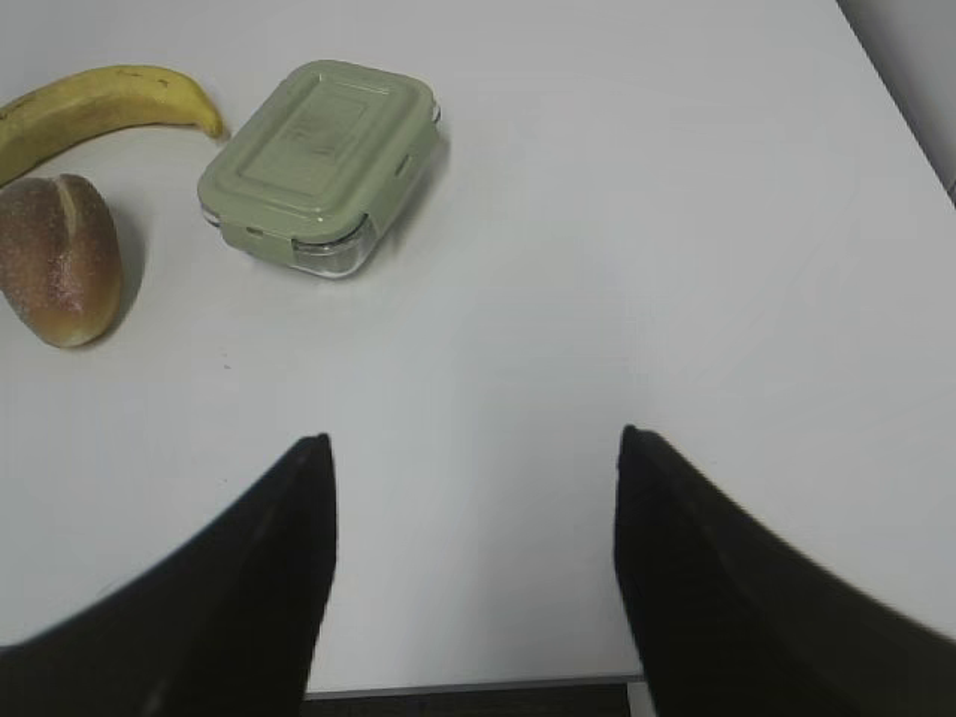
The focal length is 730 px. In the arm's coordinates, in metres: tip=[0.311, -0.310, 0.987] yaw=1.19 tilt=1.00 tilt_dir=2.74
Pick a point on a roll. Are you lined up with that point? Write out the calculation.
Roll: pixel (61, 256)
Where the gripper would land if lowered straight down: (450, 682)
Error right in the image ~ -0.205 m
Error up in the image ~ 0.206 m
Image right, in the arm's axes = (cos(yaw), sin(yaw)) = (cos(1.19), sin(1.19)) = (0.372, 0.928)
Image up, in the arm's axes = (-sin(yaw), cos(yaw)) = (-0.928, 0.372)
Move = error right * image right + error up * image up = -0.205 * (0.372, 0.928) + 0.206 * (-0.928, 0.372) = (-0.267, -0.114) m
New position = tip + move = (0.311, -0.310) + (-0.267, -0.114) = (0.044, -0.424) m
Length of the move = sqrt((-0.267)**2 + (-0.114)**2) = 0.290 m
Lined up (within 0.02 m)? 0.290 >= 0.02, so no
